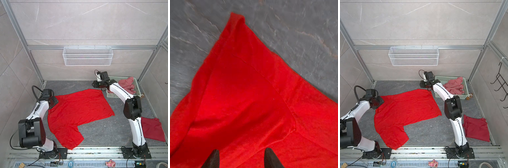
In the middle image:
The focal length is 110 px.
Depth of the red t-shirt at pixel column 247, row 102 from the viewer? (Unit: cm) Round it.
19
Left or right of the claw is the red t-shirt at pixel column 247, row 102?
right
